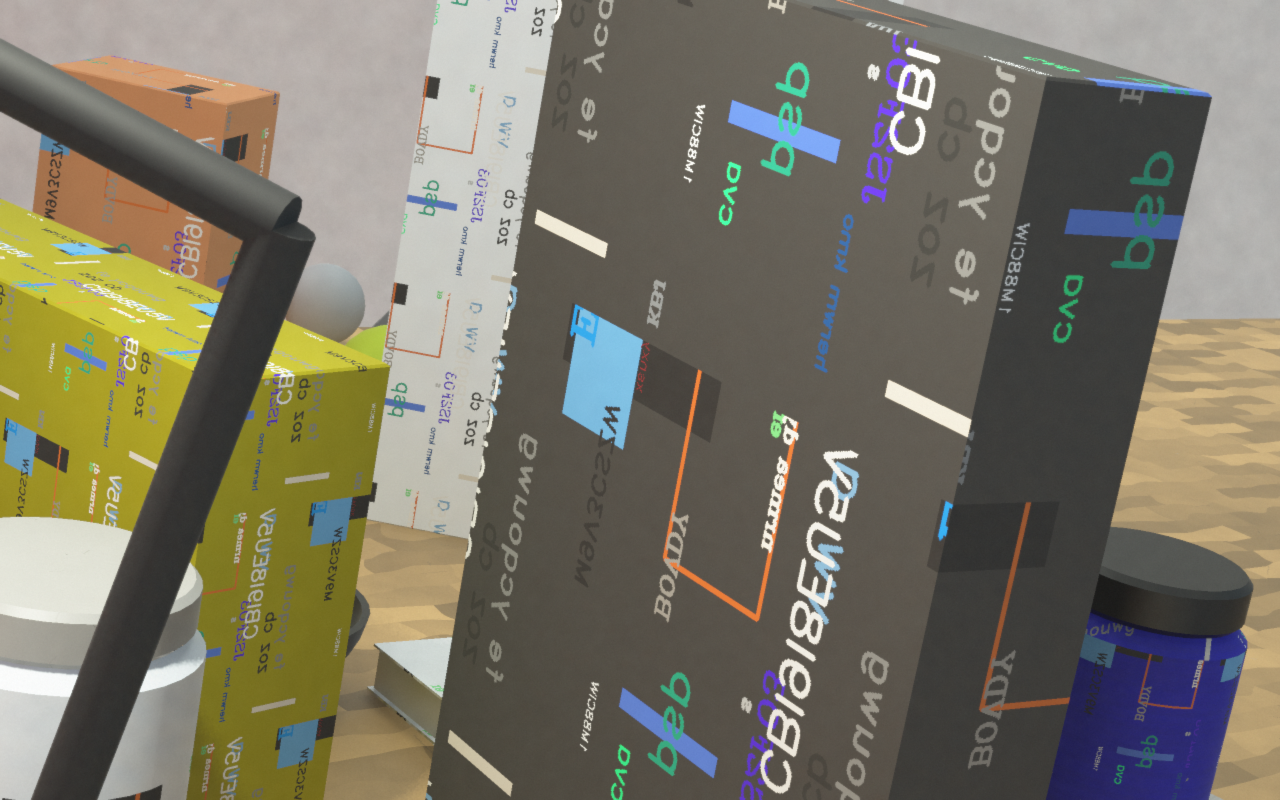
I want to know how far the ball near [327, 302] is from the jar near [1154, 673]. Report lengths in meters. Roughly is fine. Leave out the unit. 0.74
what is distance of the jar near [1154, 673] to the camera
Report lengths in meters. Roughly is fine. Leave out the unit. 0.72
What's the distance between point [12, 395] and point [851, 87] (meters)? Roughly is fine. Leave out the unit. 0.30
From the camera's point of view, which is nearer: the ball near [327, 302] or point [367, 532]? point [367, 532]
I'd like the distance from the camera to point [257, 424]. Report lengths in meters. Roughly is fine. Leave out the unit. 0.70
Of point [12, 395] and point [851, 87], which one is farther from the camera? point [12, 395]
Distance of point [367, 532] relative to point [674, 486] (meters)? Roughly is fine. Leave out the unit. 0.45
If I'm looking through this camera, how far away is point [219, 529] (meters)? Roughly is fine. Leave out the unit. 0.70
